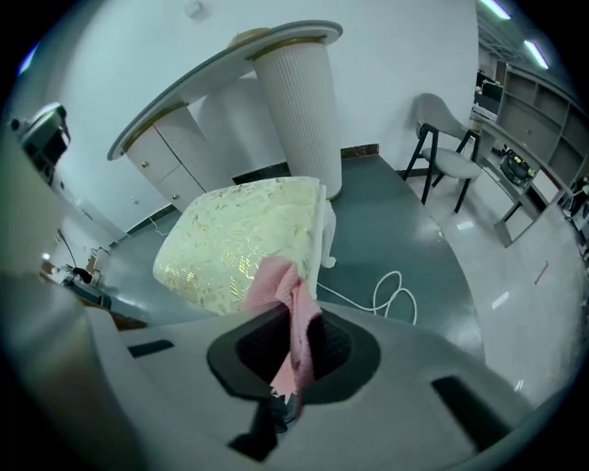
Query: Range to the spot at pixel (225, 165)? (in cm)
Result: 99.7 centimetres
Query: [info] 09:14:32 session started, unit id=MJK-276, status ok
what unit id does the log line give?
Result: the unit id is MJK-276.
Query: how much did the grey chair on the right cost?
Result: the photo doesn't show what it cost, so i can't tell.
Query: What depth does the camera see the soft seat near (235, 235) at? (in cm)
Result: 20.4 centimetres
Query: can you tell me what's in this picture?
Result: it's a wide fisheye view of a room where a gripper holds a pink cloth in front of a pale patterned padded seat, with a curved table or counter behind it and a grey chair off to the right.
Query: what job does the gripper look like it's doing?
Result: probably wiping a padded seat
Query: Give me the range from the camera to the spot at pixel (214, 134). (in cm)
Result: 79.0 centimetres
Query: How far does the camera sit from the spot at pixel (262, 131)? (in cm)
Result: 81.9 centimetres
